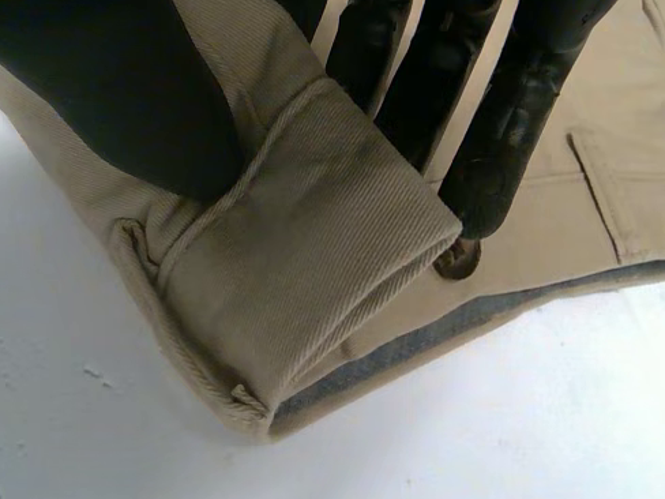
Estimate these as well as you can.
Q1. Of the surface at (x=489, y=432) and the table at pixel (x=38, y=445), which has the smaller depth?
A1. the table at pixel (x=38, y=445)

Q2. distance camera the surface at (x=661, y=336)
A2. 23.8 centimetres

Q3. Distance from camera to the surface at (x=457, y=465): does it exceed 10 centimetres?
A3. yes

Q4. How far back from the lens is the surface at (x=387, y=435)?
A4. 16.0 centimetres

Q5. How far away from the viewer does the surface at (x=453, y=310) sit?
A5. 18.8 centimetres

